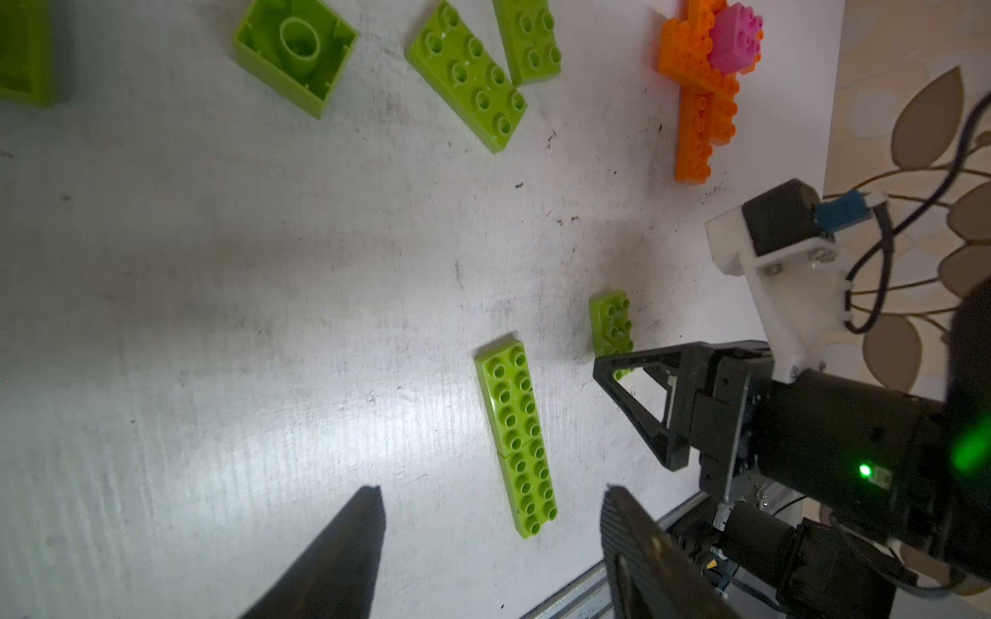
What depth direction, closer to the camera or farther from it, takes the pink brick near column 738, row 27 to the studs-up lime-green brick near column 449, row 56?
closer
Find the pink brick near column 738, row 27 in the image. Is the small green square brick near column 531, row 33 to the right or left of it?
left
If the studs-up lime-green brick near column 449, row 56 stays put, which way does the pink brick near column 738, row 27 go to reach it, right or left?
left
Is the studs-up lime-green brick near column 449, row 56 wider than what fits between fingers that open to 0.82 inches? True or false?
true
